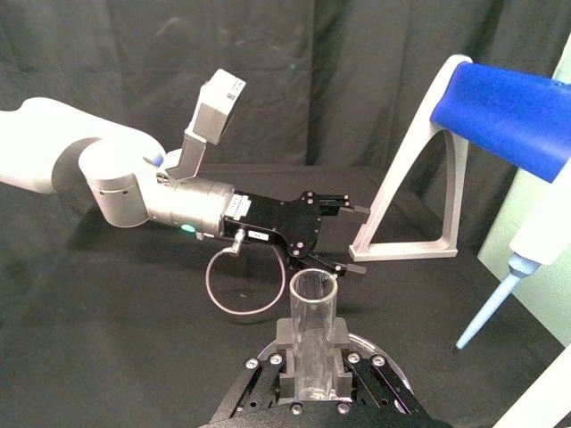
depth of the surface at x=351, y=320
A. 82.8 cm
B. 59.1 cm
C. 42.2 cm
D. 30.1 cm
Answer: C.
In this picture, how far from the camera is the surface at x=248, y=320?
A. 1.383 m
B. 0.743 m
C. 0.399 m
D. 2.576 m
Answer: C.
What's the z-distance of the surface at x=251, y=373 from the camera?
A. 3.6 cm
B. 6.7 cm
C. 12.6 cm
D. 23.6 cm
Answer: C.
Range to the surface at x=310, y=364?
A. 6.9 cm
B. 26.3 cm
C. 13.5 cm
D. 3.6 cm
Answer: C.
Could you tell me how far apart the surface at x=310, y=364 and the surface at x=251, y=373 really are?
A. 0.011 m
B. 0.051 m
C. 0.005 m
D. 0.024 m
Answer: D.
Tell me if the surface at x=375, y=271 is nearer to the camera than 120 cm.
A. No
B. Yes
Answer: B.
